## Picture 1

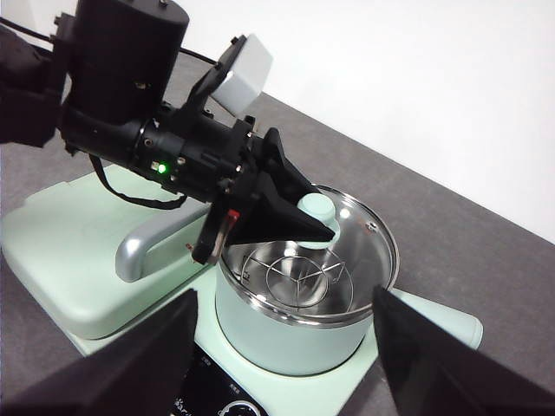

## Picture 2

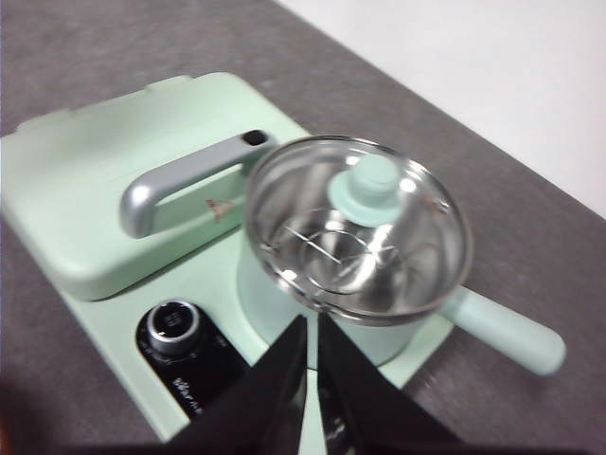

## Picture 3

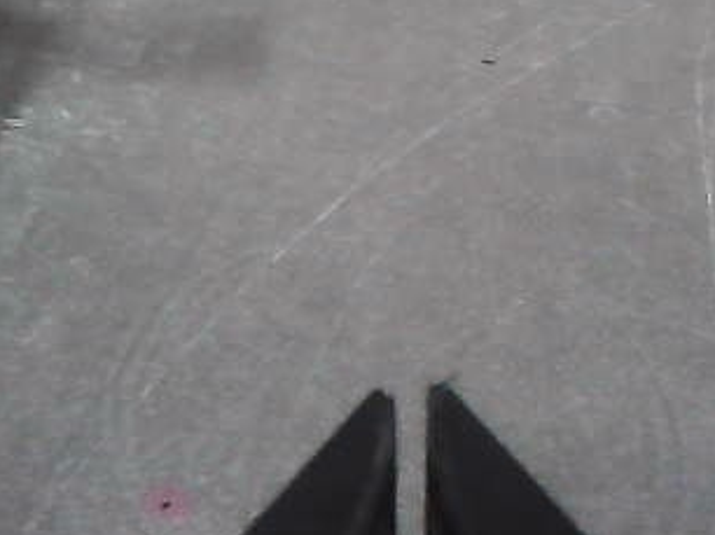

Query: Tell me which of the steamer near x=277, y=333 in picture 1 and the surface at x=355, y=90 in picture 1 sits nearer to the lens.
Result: the steamer near x=277, y=333 in picture 1
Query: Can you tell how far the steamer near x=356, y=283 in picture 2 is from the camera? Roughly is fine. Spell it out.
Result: thirteen inches
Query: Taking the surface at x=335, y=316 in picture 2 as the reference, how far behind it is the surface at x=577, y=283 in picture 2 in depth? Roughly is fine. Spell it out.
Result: ten inches
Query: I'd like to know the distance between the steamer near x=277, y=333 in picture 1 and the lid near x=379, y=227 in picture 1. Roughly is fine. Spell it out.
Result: five inches
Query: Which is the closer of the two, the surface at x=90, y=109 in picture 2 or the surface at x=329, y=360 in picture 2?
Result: the surface at x=329, y=360 in picture 2
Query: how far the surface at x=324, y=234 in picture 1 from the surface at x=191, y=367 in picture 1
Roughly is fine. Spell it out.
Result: six inches
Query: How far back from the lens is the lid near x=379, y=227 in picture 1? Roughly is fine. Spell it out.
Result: fourteen inches
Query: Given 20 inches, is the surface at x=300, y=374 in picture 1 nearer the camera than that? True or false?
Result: true
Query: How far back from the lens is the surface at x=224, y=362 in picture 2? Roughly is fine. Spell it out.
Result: twelve inches
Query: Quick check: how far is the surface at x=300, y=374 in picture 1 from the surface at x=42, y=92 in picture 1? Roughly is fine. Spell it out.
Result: eleven inches
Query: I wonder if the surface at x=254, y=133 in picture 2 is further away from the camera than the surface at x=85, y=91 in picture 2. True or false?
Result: false
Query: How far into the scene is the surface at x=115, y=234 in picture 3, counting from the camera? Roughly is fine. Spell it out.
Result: thirteen inches
